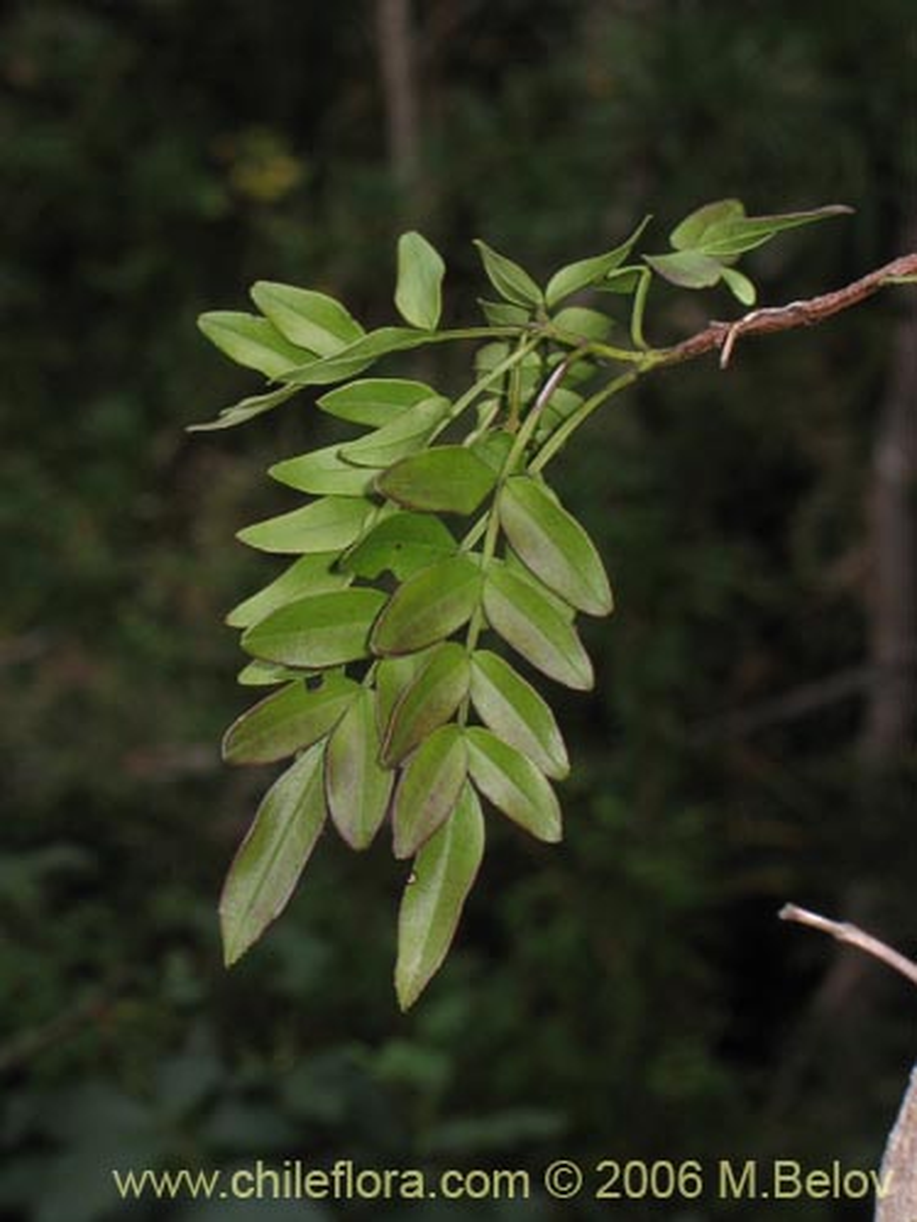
Q: Find the depth of the green leaflet @ (438, 898). Answer in a sentence.
A: Judging by eye, the green leaflet @ (438, 898) is 15 inches from the camera.
Q: At what distance from the camera does the spot at pixel (492, 573) appear? Answer in a sentence.
A: In camera coordinates, the spot at pixel (492, 573) has a depth of 15 inches.
Q: Work out how far the spot at pixel (553, 563) is from the camera's viewpoint. Answer in a sentence.
A: From the viewpoint of this photo, the spot at pixel (553, 563) is 15 inches away.
Q: How far into the scene is the spot at pixel (463, 744), counting from the camera? Answer in a sentence.
A: Relative to the camera, the spot at pixel (463, 744) sits at a depth of 15 inches.
Q: What is the true 3D distance from the green leaflet @ (438, 898) to the spot at pixel (553, 563)? Answer in a sentence.
A: Measured in 3D, the distance from the green leaflet @ (438, 898) to the spot at pixel (553, 563) is 2 inches.
Q: Distance of the spot at pixel (529, 512) from the lens? Answer in a sentence.
A: The z-distance from the camera to the spot at pixel (529, 512) is 15 inches.
Q: Distance of the spot at pixel (492, 573) relative to the spot at pixel (463, 744)? Answer in a sentence.
A: The spot at pixel (463, 744) and the spot at pixel (492, 573) are 1 inch apart.
